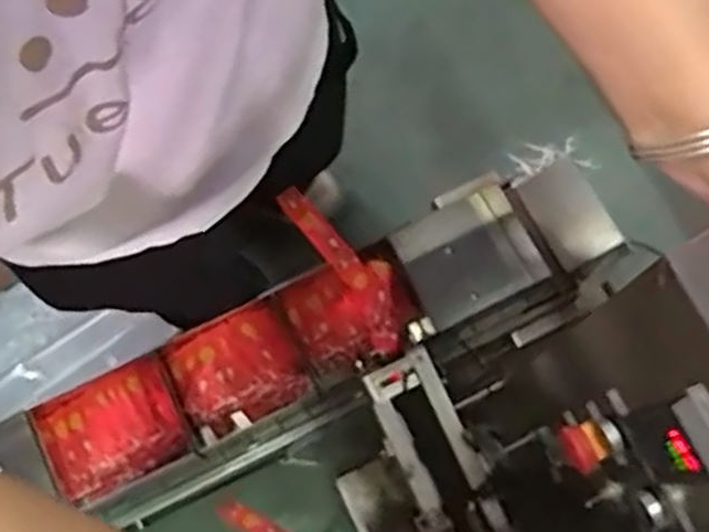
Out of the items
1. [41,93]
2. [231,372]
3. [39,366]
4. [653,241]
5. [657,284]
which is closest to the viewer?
[41,93]

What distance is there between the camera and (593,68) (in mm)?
356

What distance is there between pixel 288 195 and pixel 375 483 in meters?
0.421

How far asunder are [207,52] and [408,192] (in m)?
1.053

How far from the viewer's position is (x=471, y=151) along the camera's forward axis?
1448 millimetres

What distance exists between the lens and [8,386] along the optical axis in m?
1.231

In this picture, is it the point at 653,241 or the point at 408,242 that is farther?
the point at 653,241

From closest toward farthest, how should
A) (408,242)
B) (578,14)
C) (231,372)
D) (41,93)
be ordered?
(41,93)
(578,14)
(231,372)
(408,242)

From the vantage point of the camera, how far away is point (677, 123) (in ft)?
1.115

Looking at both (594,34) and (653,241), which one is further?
(653,241)

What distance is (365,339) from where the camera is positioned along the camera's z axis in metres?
0.991

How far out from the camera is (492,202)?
3.587ft

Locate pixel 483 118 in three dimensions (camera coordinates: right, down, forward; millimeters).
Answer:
(219, -250, 1448)

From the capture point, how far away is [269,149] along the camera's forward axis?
0.570m

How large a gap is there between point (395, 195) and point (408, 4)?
332mm

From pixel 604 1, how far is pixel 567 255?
74.2 centimetres

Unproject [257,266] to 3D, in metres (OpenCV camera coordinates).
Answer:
(-0.137, 0.001, 1.202)

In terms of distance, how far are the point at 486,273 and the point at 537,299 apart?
7.1 centimetres

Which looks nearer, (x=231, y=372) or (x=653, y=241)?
(x=231, y=372)

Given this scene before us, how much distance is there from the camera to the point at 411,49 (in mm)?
1463

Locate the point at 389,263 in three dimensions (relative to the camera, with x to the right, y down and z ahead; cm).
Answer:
(4.1, -0.3, 100.3)

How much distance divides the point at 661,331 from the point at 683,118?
0.555 feet

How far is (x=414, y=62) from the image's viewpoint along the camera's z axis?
57.52 inches
